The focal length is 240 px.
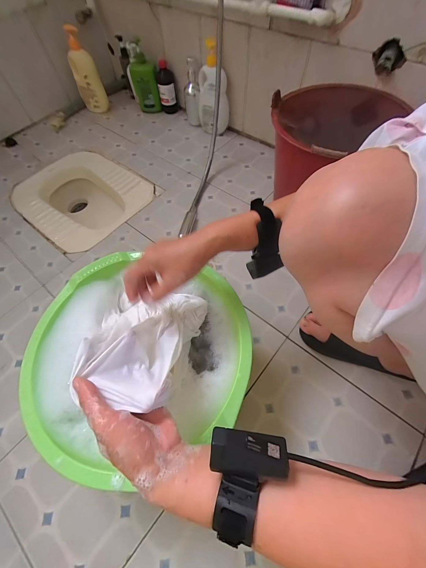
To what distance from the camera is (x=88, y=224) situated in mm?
1060

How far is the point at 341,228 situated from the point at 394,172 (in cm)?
5.0

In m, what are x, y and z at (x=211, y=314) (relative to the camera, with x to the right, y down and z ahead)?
(-0.003, 0.058, 0.459)

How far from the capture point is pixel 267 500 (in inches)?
8.31

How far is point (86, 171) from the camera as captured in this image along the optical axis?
921 millimetres

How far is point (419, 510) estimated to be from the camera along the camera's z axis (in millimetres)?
186

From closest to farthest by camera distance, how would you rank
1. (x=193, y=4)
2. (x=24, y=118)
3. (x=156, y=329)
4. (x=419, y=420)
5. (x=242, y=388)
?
1. (x=242, y=388)
2. (x=156, y=329)
3. (x=419, y=420)
4. (x=193, y=4)
5. (x=24, y=118)

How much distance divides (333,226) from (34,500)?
0.665 metres

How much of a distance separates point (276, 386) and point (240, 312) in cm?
21.5

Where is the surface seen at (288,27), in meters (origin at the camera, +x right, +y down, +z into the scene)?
(0.189, -0.644, 0.602)

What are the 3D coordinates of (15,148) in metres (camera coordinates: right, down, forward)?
(-0.807, -0.554, 0.979)

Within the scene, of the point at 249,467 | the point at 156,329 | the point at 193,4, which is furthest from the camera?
the point at 193,4

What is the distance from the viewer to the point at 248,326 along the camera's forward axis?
40.4 cm

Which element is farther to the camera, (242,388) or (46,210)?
(46,210)

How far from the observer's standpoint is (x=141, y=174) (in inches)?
34.97

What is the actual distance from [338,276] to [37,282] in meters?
0.757

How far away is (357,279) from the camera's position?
200mm

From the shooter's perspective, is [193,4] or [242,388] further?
[193,4]

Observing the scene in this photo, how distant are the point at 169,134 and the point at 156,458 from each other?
1089 millimetres

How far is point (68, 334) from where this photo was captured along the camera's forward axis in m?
0.421

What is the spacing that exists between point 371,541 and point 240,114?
1.184 meters

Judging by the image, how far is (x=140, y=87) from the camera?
3.168ft

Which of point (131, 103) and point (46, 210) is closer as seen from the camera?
point (46, 210)
